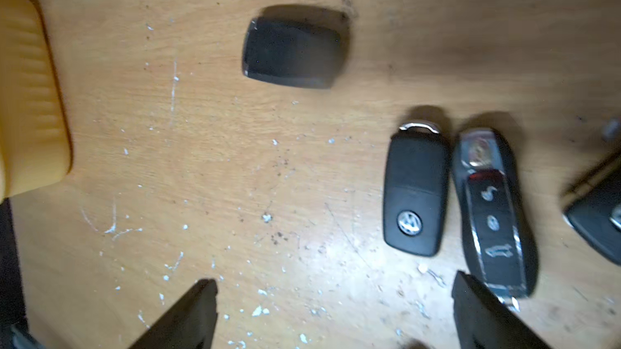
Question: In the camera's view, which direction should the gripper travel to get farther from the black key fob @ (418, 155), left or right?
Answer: left

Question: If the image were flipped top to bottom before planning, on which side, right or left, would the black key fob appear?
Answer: right

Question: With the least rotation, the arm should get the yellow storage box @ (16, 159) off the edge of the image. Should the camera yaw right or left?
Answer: right

